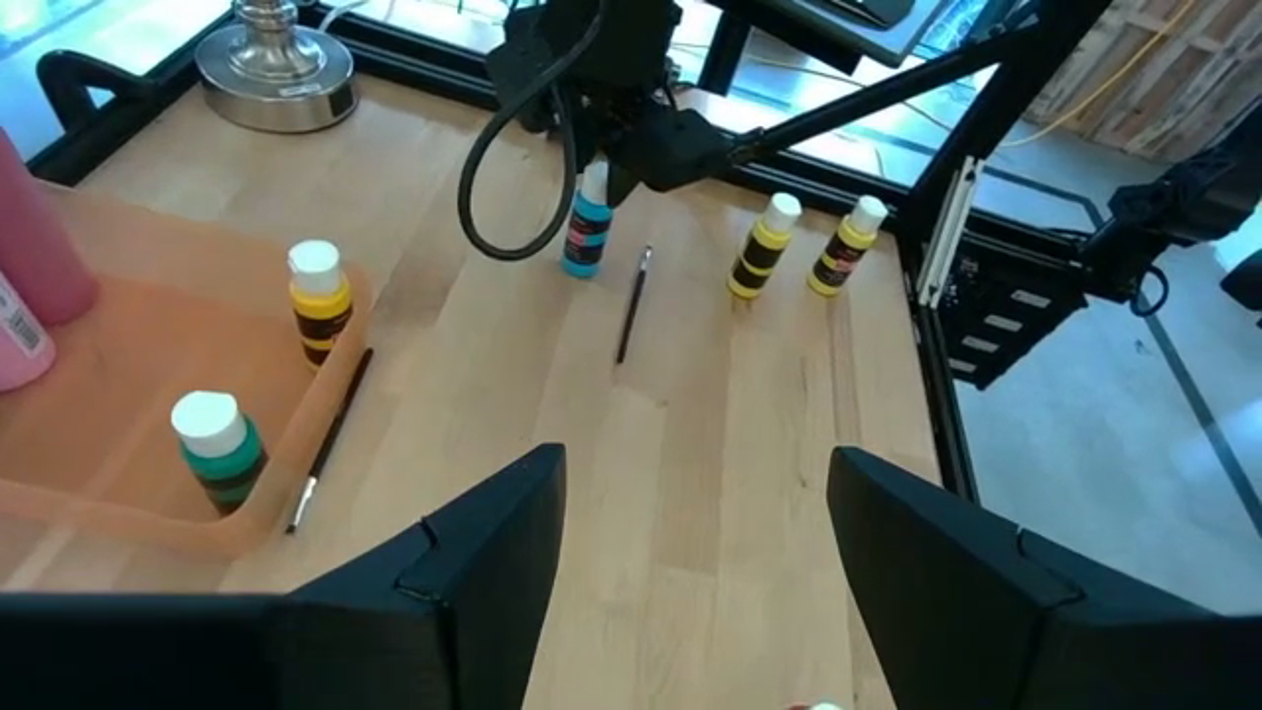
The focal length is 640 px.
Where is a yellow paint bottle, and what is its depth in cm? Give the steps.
Pixel: (322, 284)
Edges: (307, 240), (332, 342)
Size in pixels = sqrt((332 - 307)^2 + (342 - 240)^2) = 105 px
Real size: about 6.6 cm
Distance from the camera = focal length * real size / size in pixels = 640 * 6.6 / 105 = 40.2 cm
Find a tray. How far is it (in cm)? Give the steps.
Pixel: (186, 328)
Edges: (58, 355), (331, 418)
Size in pixels = sqrt((331 - 58)^2 + (418 - 355)^2) = 280 px
Real size: about 17.9 cm
Distance from the camera = focal length * real size / size in pixels = 640 * 17.9 / 280 = 40.9 cm
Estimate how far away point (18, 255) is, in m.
0.365
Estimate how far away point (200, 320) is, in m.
0.437
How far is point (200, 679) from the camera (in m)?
0.036
